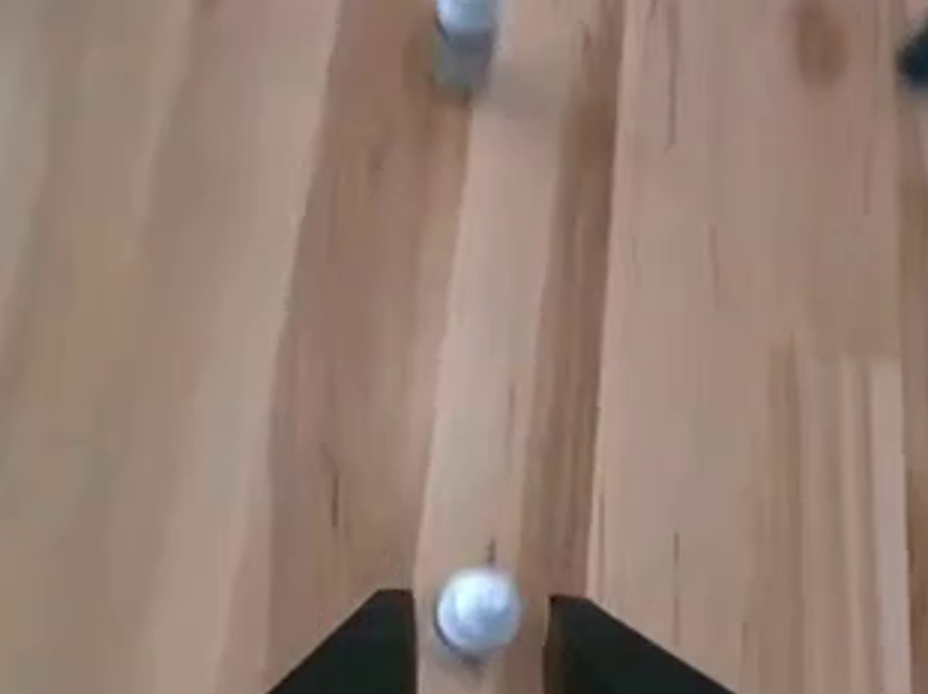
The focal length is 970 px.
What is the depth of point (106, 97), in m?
0.276
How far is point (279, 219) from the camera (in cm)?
26.9
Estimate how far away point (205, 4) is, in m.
0.289
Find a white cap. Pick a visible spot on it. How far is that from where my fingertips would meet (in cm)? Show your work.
Where the fingertips would meet: pixel (498, 644), depth ~ 11.0 cm
White cap: pixel (477, 611), depth ~ 20.4 cm
Forward = object depth - fingertip depth = 20.4 - 11.0 = 9.4 cm
Right of the fingertips ~ 0.4 cm
Down from the fingertips ~ 1.0 cm
Distance = sqrt(forward**2 + right**2 + down**2) = sqrt(9.4**2 + 0.4**2 + 1.0**2) = 9.5 cm
